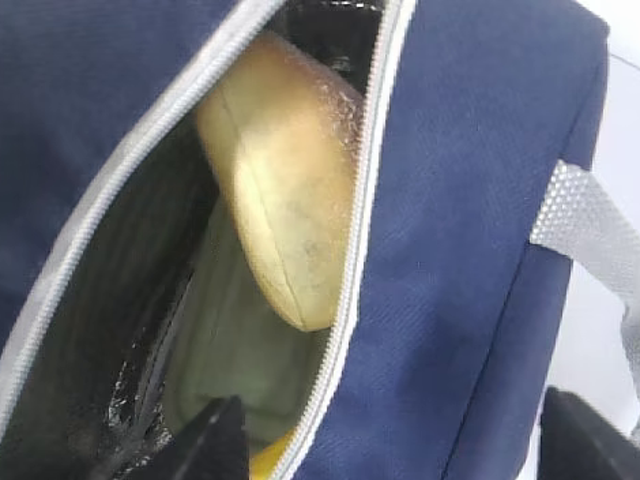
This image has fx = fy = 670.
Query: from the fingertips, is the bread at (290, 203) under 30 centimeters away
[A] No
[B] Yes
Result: B
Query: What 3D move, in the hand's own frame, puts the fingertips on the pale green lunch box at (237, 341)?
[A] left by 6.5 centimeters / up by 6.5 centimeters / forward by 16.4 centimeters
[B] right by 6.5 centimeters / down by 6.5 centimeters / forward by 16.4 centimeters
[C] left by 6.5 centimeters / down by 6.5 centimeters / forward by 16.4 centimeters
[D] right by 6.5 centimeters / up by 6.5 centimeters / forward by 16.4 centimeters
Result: C
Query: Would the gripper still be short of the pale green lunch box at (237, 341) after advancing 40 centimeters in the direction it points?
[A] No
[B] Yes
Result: A
